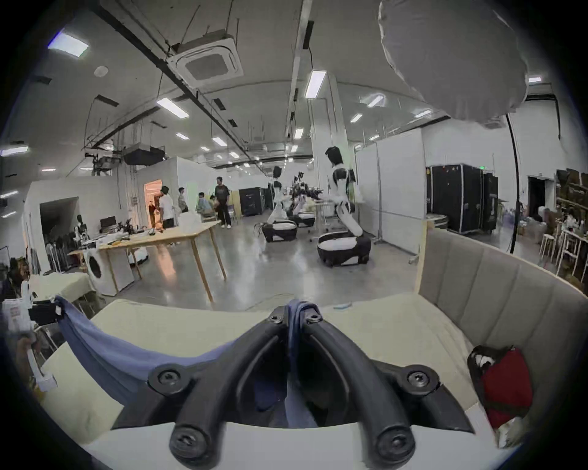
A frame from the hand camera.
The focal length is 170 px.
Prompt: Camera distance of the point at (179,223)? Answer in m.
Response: 1.60

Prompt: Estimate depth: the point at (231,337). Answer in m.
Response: 0.60

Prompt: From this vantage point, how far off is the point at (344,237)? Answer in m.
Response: 2.26

